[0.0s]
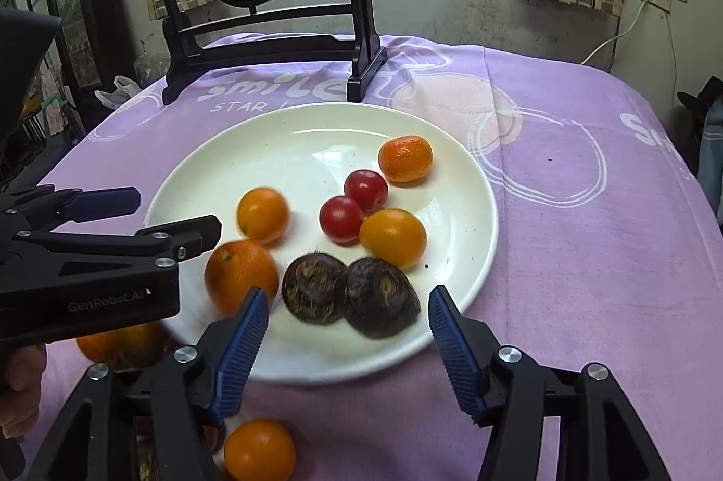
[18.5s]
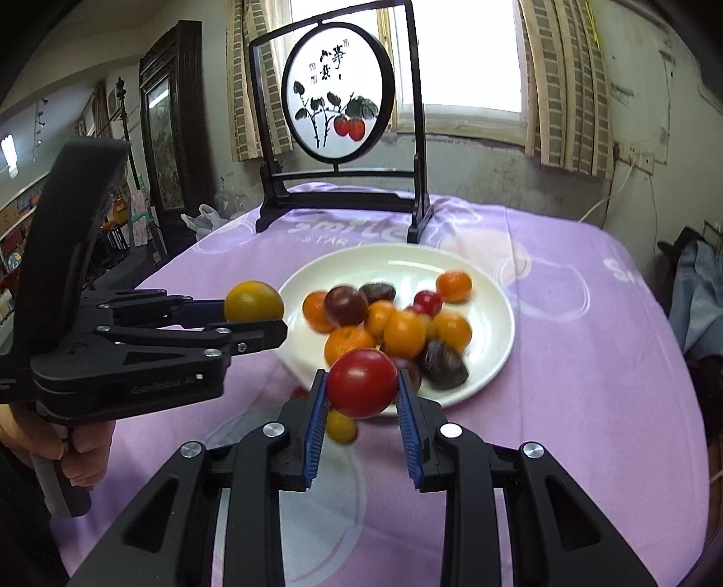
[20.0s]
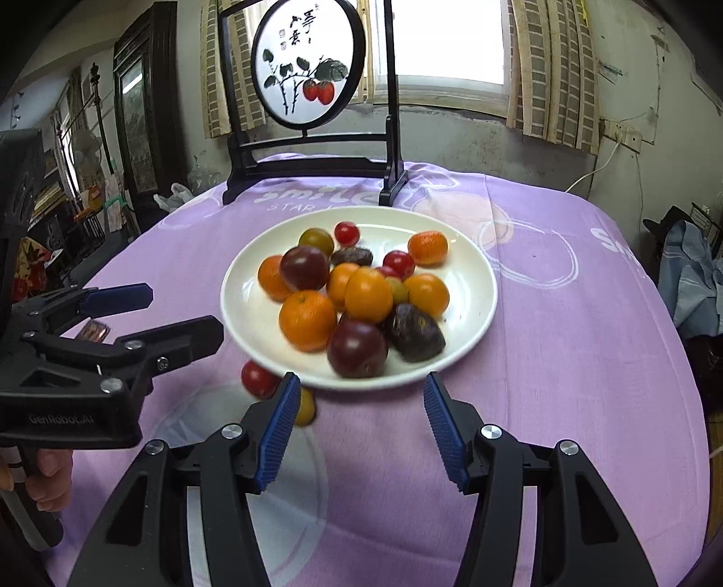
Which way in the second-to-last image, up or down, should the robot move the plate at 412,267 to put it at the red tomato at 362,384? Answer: down
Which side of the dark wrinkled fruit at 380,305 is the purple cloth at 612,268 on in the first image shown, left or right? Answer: right
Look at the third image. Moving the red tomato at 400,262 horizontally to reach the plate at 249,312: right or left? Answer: left
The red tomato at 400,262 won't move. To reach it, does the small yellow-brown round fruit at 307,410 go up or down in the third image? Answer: up
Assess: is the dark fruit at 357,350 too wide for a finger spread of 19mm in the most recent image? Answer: yes
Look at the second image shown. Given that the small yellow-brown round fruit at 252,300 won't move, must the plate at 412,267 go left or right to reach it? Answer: left
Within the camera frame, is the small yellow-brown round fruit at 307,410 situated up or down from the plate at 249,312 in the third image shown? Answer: down
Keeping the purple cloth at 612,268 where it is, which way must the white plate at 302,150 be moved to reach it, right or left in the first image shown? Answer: right
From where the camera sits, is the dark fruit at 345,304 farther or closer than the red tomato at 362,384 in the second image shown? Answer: farther
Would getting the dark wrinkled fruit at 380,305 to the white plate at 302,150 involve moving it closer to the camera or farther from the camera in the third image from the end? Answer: farther
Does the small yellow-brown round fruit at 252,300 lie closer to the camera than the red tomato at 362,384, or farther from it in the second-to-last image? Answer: farther
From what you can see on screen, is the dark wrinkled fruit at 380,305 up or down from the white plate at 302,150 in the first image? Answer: down
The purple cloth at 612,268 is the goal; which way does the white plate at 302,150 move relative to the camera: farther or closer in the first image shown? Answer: closer
